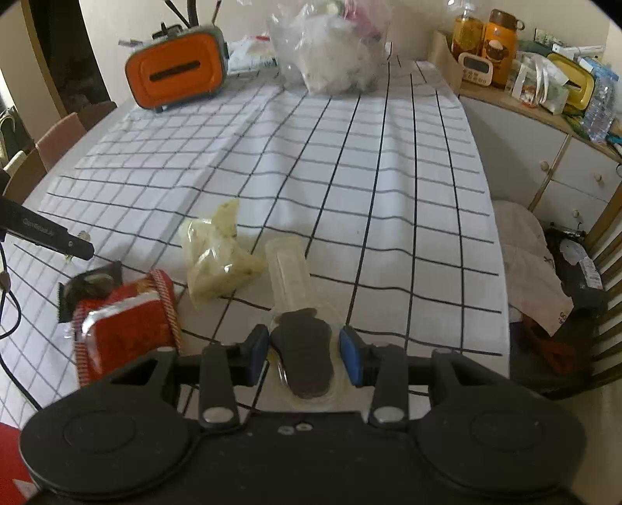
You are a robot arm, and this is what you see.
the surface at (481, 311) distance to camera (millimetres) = 204
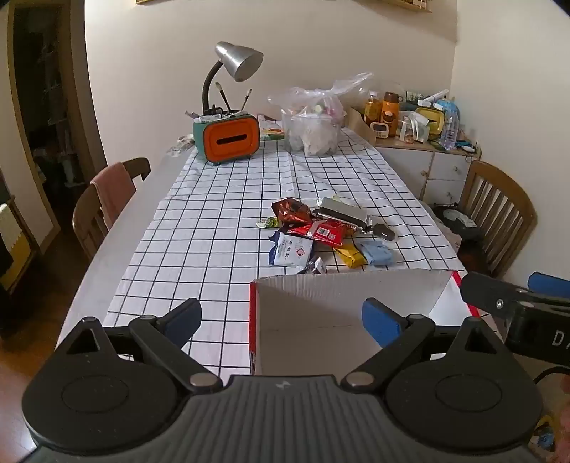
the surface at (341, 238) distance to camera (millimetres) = 463
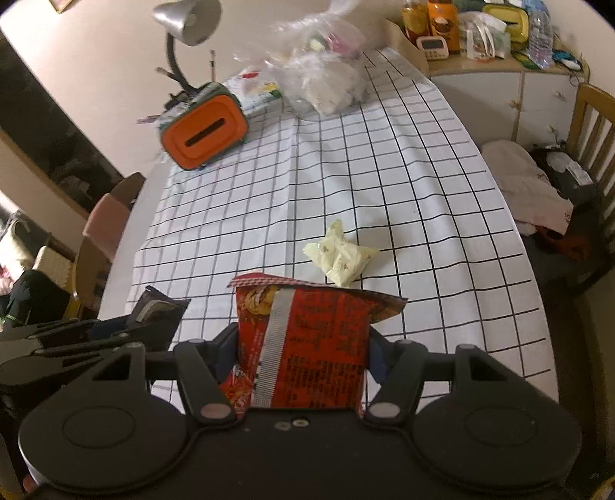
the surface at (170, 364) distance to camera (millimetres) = 81
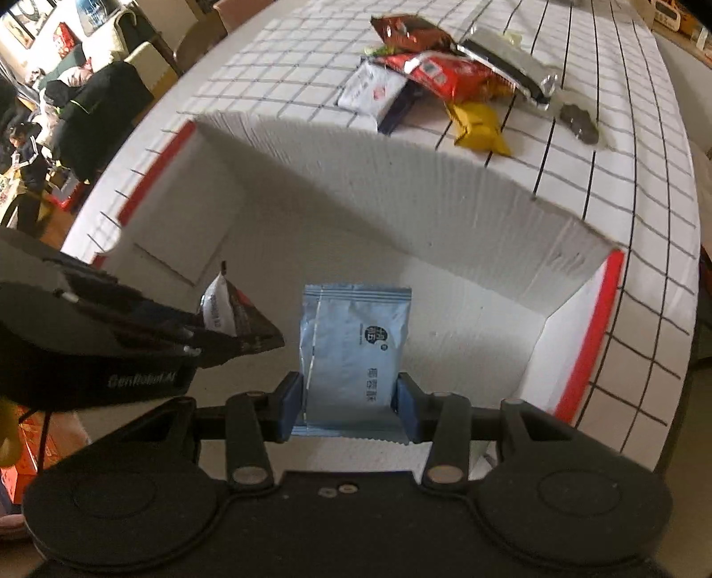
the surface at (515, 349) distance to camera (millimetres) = 196
